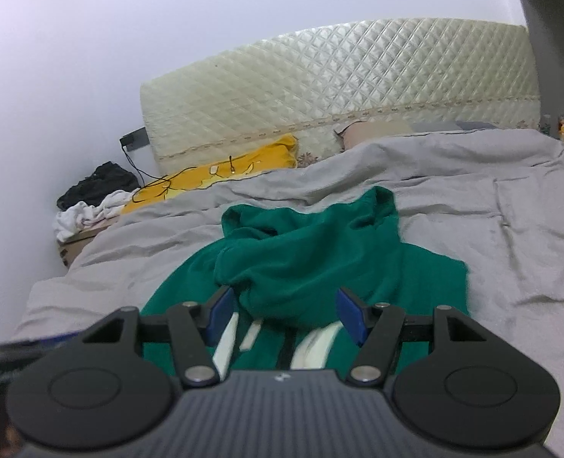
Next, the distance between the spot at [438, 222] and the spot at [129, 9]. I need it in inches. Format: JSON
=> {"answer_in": 59.0}
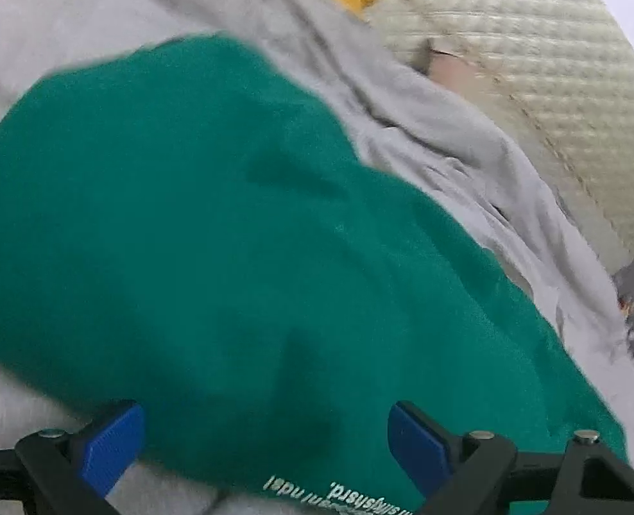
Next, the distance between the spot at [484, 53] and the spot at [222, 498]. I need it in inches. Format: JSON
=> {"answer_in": 42.5}
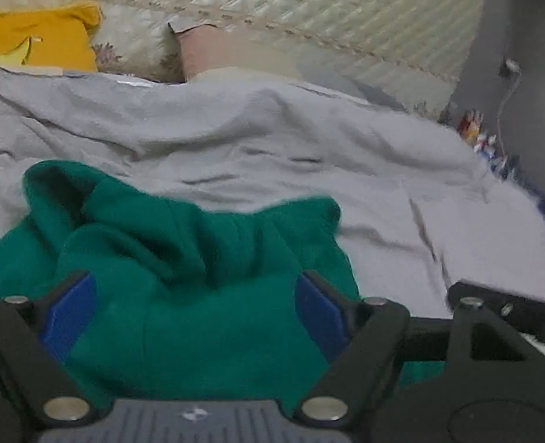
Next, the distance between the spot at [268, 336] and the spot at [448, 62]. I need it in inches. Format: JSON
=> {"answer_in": 53.6}
